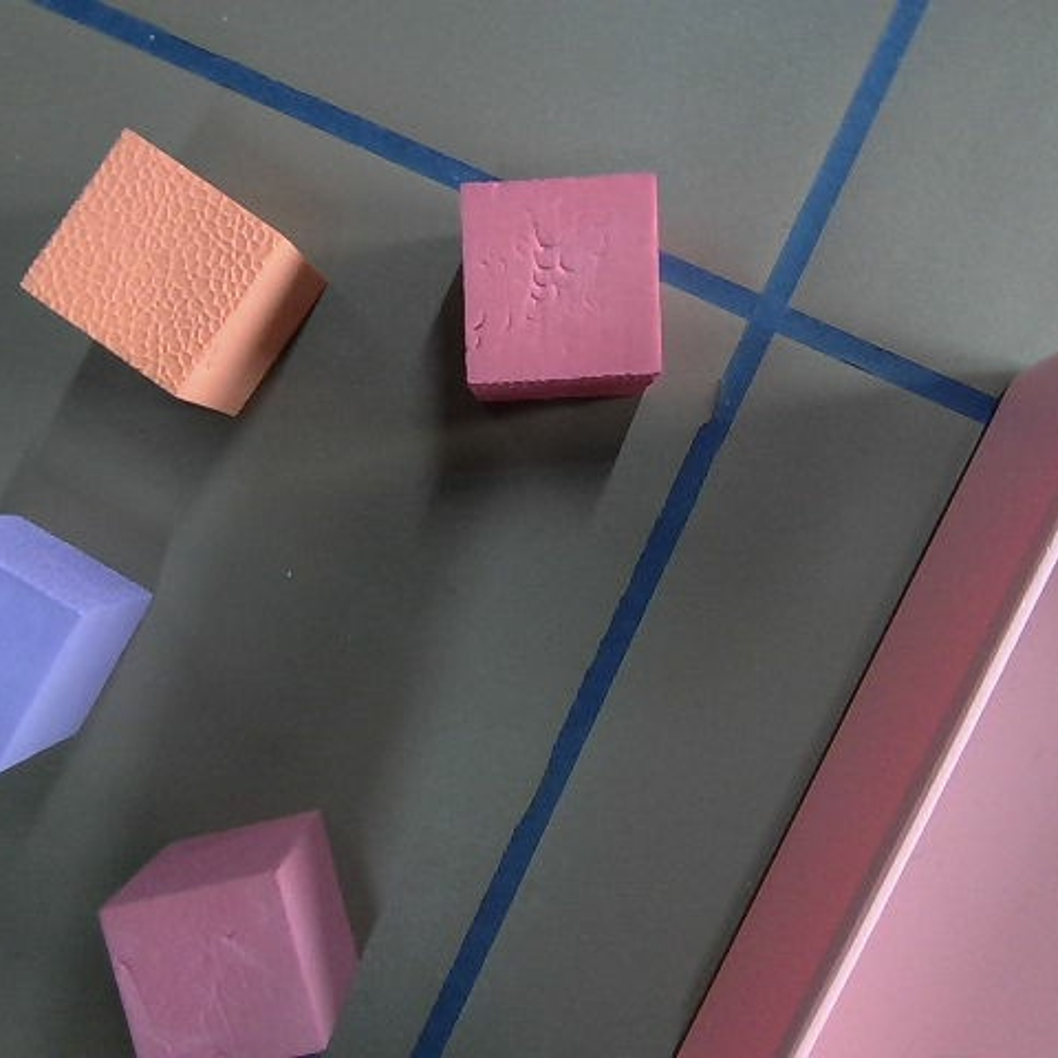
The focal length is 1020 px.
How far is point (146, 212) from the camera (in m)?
0.313
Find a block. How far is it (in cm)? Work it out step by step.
Location: (159, 265)
Opposite edges: (73, 208), (282, 352)
Size in the image = √((282 − 73)² + (352 − 208)²) = 254 px
Real size ≈ 8.1 cm
Depth = focal length × real size / size in the image = 1020 × 8.1 / 254 = 32.5 cm
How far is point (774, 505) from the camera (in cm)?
36.6
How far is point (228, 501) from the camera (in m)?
0.374
